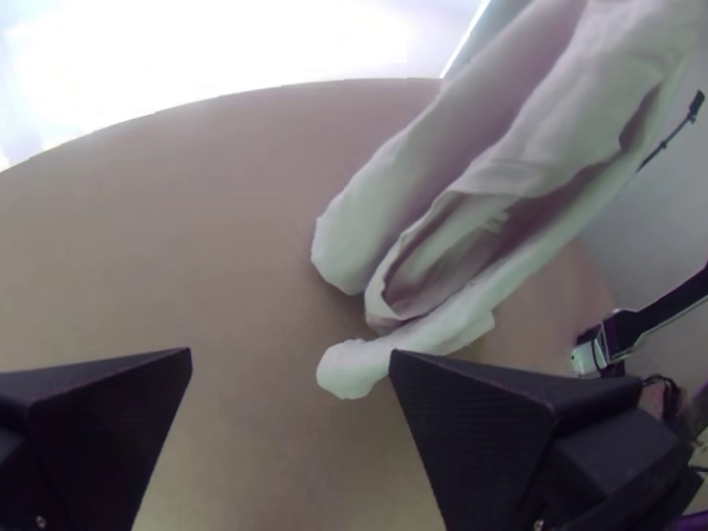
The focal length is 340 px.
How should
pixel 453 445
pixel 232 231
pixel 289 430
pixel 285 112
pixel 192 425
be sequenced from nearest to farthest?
1. pixel 453 445
2. pixel 192 425
3. pixel 289 430
4. pixel 232 231
5. pixel 285 112

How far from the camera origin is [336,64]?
78.0 centimetres

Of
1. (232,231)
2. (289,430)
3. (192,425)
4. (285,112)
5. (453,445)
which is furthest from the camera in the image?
(285,112)

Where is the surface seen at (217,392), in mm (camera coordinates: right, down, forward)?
(-124, 121, 284)

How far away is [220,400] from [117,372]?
0.258 meters

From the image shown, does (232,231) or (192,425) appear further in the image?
(232,231)

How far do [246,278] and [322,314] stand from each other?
9.0cm

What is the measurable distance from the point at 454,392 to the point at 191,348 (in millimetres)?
285

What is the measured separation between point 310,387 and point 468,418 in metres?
0.274

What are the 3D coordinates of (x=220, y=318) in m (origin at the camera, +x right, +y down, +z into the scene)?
(-0.132, 0.053, 0.317)

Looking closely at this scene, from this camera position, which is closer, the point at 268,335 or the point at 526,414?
the point at 526,414

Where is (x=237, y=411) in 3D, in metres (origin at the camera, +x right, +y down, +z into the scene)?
(-0.105, 0.138, 0.283)

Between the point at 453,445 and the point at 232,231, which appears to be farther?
the point at 232,231

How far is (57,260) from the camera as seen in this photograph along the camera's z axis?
265 mm

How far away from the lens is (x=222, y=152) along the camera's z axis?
0.409 meters

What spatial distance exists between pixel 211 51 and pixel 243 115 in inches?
9.88

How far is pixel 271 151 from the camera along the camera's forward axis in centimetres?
44.0

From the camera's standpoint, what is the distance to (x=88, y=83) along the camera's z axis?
1.349ft

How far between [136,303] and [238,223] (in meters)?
0.147

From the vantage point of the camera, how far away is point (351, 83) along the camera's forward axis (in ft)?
1.964

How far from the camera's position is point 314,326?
1.154 ft

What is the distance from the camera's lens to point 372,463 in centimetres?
31.0

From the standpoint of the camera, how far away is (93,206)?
12.10 inches
